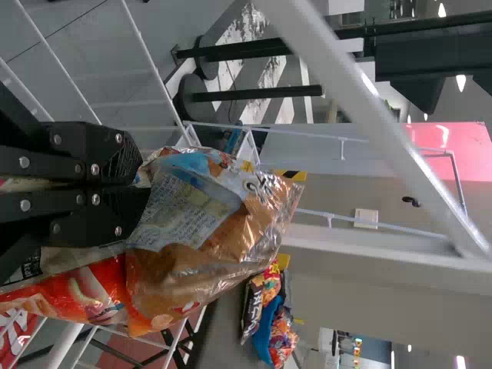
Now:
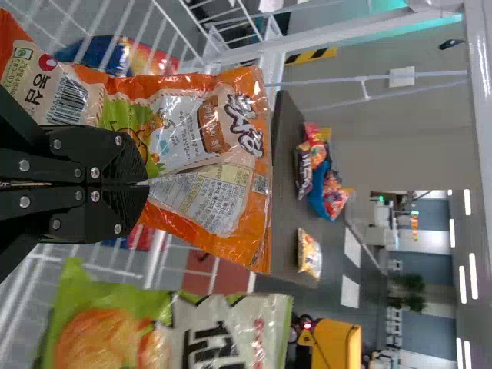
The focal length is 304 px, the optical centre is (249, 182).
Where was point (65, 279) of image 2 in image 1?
out of view
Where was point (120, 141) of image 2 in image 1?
on the gripper
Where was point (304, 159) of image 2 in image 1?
[256, 296]
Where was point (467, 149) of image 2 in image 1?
[426, 308]
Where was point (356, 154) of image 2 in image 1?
[311, 289]
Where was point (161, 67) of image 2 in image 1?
hidden
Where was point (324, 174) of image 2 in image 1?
[275, 311]
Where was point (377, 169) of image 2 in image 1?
[331, 308]
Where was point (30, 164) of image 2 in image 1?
on the gripper
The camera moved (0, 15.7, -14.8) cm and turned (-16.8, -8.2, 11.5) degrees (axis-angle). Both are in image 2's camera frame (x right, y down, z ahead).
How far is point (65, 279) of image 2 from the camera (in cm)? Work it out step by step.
Same point in image 1: out of view, so can't triangulate
Depth by eye ≈ 26.9 cm
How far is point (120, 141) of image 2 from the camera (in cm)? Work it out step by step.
Same point in image 1: it moves with the camera, so can't triangulate
Depth by eye ≈ 14.4 cm
